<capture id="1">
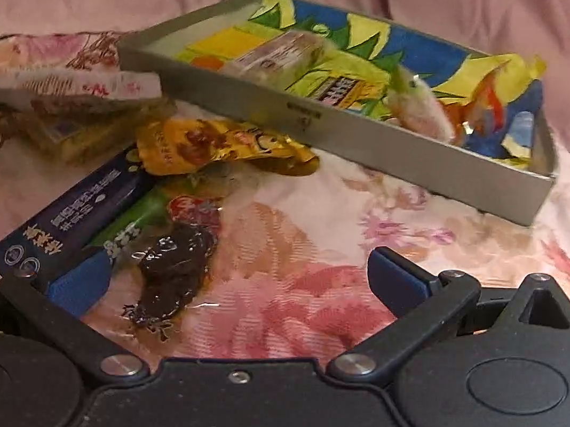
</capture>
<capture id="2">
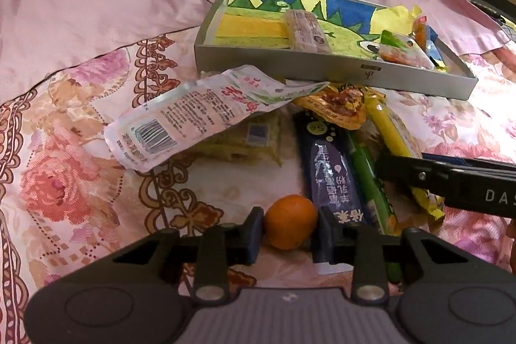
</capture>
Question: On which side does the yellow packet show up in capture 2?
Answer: Right.

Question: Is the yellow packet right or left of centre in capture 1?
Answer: Left.

